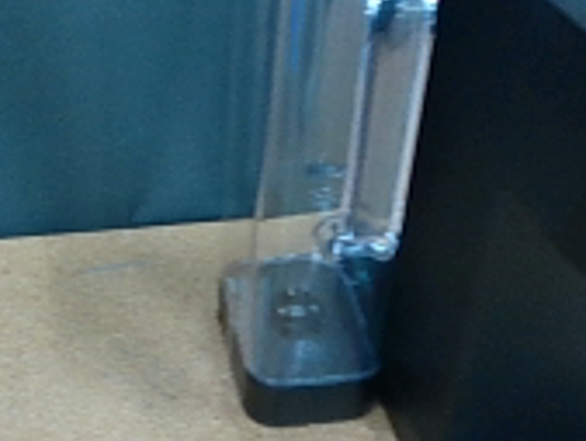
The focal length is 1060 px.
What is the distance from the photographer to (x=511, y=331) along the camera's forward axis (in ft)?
1.61

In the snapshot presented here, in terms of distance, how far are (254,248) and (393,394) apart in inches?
4.82

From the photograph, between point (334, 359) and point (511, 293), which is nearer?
point (511, 293)

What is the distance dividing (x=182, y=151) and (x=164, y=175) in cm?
2.2

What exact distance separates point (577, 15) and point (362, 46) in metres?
0.09

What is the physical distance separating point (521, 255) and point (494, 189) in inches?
1.40

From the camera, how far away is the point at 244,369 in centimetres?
58.0

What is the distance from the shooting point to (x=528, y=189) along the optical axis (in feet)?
1.37

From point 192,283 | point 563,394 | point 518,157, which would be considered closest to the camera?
point 518,157

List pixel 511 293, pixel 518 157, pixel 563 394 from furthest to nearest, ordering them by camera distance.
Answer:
pixel 563 394 > pixel 511 293 > pixel 518 157

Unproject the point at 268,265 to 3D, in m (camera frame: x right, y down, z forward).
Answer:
(-0.012, 0.023, 0.529)

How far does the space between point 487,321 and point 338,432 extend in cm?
14.1

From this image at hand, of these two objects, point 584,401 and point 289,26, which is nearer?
point 289,26

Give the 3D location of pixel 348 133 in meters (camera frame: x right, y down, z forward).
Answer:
(0.025, -0.039, 0.472)

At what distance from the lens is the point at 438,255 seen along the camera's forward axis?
508mm

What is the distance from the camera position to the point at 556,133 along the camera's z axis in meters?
0.39

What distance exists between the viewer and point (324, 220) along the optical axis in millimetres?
496

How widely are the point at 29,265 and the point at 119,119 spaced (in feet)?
0.37

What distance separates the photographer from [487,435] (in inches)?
20.81

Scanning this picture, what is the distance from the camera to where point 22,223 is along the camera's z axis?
2.385ft

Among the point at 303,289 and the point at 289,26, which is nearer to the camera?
the point at 289,26

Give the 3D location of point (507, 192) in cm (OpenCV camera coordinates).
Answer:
(8.8, -1.1, 43.7)

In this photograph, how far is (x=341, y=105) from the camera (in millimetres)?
469
